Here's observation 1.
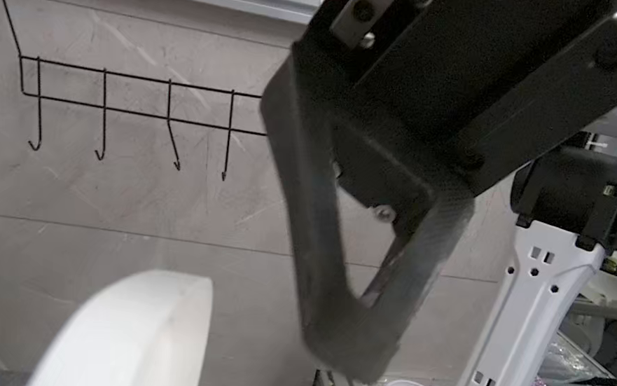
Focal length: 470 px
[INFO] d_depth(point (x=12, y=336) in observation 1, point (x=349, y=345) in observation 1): 546 mm
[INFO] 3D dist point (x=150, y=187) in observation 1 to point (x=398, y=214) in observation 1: 529 mm
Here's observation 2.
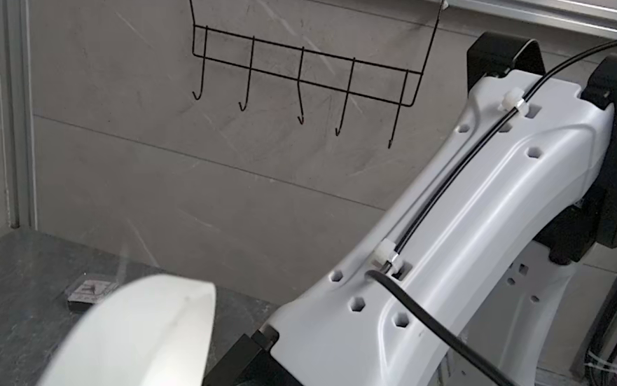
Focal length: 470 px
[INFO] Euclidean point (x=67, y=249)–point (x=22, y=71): 285 mm
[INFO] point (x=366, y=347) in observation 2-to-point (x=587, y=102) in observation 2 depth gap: 51 mm
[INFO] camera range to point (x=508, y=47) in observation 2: 266 mm
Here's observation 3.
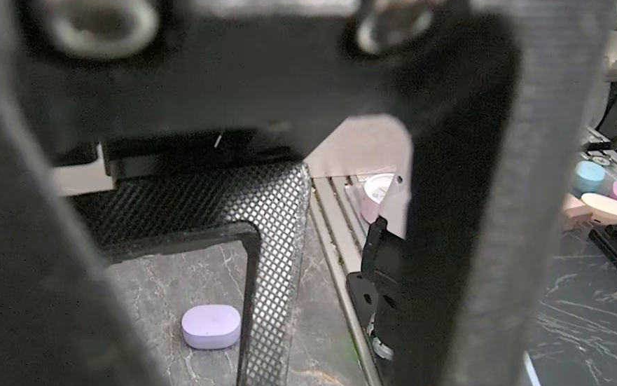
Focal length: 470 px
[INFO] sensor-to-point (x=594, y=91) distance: 43 mm
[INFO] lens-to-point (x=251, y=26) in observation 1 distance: 584 mm
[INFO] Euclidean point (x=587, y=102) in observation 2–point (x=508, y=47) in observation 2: 54 mm
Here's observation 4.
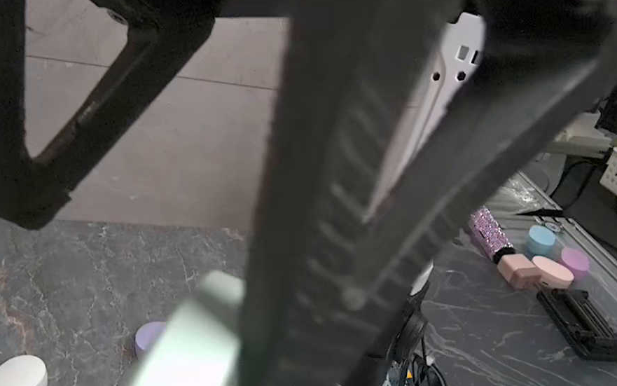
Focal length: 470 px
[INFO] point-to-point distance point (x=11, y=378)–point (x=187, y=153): 360 mm
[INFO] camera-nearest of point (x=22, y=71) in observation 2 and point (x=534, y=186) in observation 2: point (x=534, y=186) in observation 2
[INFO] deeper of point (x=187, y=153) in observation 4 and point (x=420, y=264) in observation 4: point (x=187, y=153) in observation 4
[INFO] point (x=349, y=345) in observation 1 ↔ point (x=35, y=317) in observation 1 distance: 686 mm
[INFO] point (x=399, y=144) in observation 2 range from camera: 723 mm
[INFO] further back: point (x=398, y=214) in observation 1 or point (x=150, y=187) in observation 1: point (x=150, y=187) in observation 1
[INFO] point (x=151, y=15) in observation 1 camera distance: 566 mm
